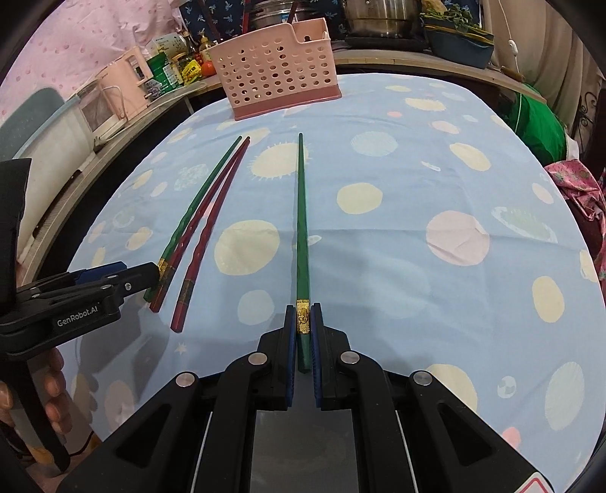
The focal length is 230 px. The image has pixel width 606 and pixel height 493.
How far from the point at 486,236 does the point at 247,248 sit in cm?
17.4

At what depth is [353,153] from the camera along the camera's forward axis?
8.03 inches

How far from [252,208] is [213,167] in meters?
0.112

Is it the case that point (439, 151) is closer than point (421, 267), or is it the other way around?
point (421, 267)

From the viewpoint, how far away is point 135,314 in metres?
0.157

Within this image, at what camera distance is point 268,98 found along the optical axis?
31.0cm

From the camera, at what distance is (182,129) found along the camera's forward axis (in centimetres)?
41.0

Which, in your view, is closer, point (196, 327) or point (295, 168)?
point (196, 327)

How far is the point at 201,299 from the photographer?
0.152m

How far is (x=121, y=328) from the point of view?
0.497ft

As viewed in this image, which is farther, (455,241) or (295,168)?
(295,168)

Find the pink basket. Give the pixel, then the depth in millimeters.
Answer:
(276, 68), 266 millimeters

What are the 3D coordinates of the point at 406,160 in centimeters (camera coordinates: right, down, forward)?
(9.2, -8.5, 18.5)

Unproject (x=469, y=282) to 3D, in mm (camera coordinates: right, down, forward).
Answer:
(99, 16, 115)

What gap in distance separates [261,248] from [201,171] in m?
0.165

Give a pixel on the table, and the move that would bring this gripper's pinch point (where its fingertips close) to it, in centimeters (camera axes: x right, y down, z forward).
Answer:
[378, 265], offset (4.3, -3.0, 0.7)

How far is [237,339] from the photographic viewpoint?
130 mm

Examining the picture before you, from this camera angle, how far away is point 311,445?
0.088 metres

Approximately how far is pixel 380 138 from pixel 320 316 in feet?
0.642
